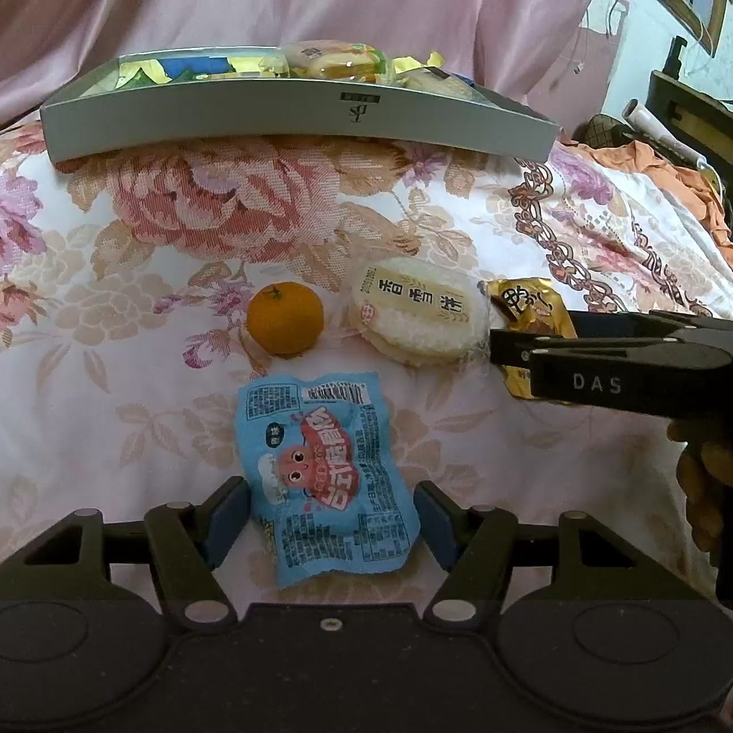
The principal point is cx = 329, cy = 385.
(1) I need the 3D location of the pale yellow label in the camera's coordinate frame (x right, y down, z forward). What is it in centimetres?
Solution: (4.6, -4.9, 20.9)
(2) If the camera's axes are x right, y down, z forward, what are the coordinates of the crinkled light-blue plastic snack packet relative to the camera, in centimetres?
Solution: (-0.1, 3.3, 15.4)
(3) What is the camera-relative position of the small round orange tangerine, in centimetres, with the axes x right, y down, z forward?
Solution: (-2.0, -3.2, 18.7)
